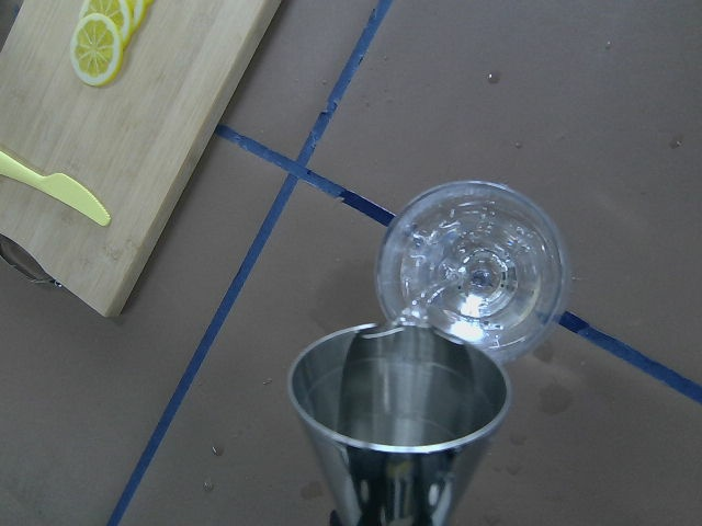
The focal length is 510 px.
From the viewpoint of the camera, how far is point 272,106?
415mm

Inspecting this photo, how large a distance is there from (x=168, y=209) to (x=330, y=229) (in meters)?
0.144

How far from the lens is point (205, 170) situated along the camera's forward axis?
16.98 inches

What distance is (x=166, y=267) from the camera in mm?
439

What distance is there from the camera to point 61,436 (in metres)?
0.465

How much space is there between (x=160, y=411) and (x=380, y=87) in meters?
0.324

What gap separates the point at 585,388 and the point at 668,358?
5.4 cm

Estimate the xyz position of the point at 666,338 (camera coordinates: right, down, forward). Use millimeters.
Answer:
(203, 47, 328)

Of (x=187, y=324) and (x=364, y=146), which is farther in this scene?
(x=187, y=324)

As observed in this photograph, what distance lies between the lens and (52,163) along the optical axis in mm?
458

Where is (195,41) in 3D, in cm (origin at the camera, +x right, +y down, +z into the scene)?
(-12.8, -18.6, 42.0)

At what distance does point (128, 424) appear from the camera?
445 mm

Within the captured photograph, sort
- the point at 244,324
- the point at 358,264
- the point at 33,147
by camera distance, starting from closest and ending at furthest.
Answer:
1. the point at 358,264
2. the point at 244,324
3. the point at 33,147

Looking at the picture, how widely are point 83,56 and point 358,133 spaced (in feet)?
0.849

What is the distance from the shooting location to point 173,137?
42.3 cm

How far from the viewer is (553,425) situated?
0.346 m

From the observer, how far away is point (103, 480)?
45.1 cm

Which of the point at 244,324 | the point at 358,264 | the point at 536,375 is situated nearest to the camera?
the point at 536,375

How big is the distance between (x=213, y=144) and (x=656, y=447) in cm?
39.6

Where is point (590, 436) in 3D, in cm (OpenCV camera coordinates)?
(15.9, 11.4, 33.9)

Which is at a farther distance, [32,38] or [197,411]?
[32,38]

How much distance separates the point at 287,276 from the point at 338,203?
7.1cm

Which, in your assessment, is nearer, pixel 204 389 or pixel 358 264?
pixel 358 264
